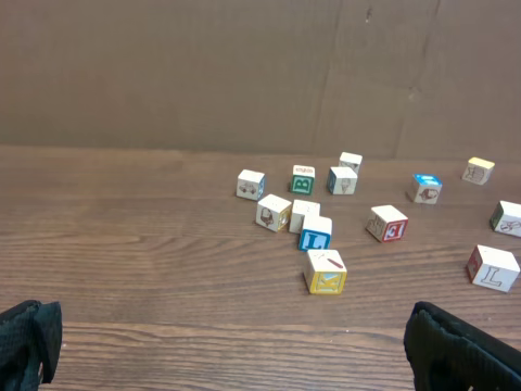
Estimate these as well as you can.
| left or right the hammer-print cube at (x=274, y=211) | right |
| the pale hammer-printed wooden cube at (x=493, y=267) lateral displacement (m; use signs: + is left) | -0.267 |
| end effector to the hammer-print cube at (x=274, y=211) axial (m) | 0.288 |
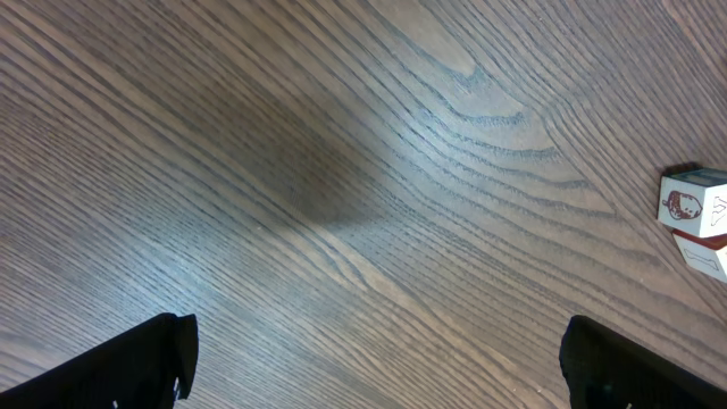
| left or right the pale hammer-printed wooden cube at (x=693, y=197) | right |
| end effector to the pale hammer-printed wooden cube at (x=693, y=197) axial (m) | 0.120 |
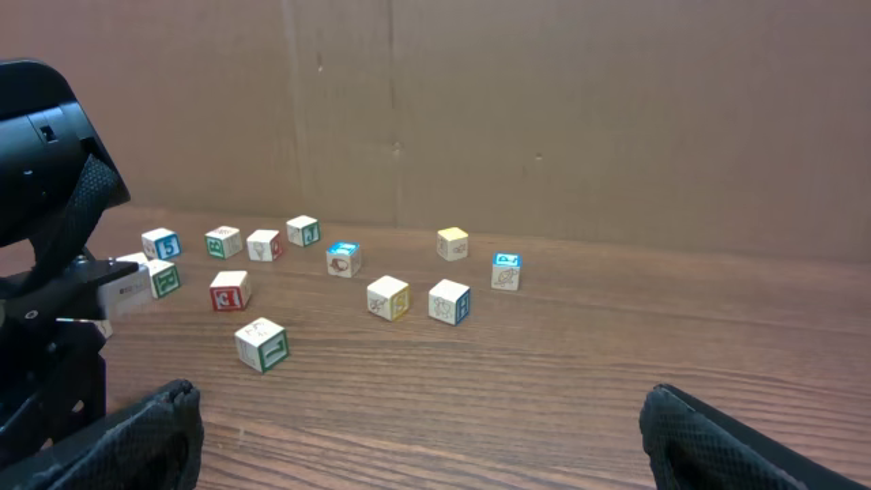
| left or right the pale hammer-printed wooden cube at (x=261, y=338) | left |
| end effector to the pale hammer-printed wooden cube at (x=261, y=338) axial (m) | 0.227 |
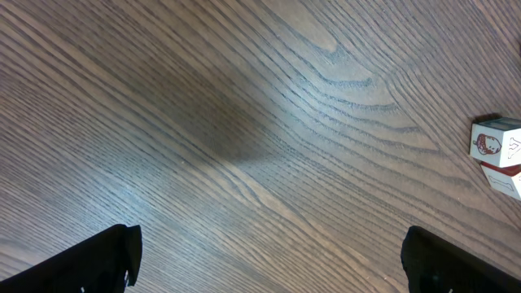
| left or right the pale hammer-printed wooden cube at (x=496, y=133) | right |
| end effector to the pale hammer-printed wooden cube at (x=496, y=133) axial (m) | 0.120 |
